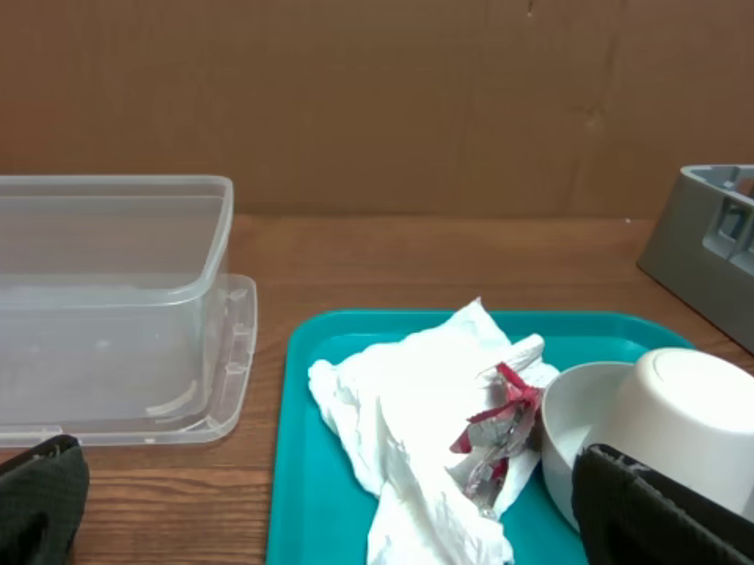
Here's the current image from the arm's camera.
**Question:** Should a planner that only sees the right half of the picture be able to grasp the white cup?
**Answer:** Yes

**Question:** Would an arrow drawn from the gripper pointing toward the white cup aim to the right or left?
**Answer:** Right

